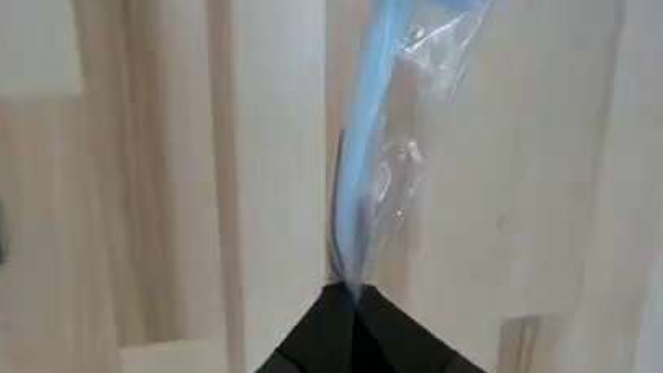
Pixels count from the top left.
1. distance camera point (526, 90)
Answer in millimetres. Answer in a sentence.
Along the camera's viewing axis, point (526, 90) is 226mm out.
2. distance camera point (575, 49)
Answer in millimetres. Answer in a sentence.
Along the camera's viewing axis, point (575, 49) is 229mm out.
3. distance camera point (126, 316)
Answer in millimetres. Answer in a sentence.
Along the camera's viewing axis, point (126, 316) is 195mm out.
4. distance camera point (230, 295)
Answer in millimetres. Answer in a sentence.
Along the camera's viewing axis, point (230, 295) is 206mm out.
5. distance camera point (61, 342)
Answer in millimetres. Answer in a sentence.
Along the camera's viewing axis, point (61, 342) is 189mm out.
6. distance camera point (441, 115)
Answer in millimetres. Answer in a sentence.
Along the camera's viewing axis, point (441, 115) is 216mm out.
